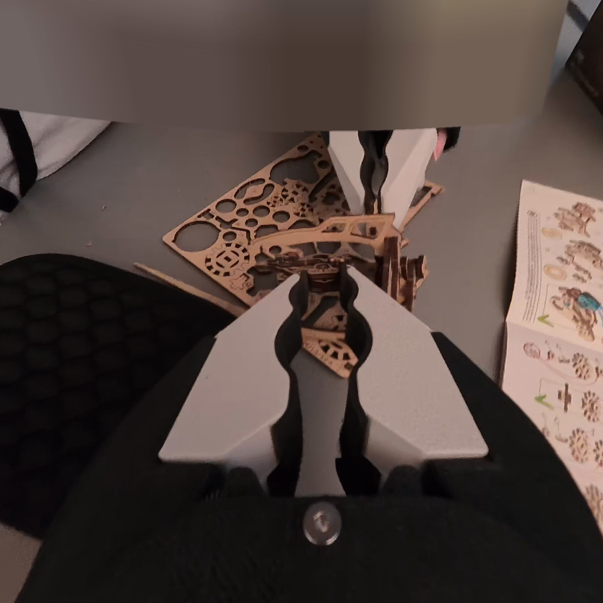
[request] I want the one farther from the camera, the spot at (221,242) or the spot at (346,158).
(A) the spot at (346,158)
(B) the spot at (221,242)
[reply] B
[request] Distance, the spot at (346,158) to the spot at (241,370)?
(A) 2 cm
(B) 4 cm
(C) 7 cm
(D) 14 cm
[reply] D
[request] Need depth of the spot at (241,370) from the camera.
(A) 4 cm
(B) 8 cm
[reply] B
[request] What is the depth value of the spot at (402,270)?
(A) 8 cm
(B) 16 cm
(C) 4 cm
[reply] B
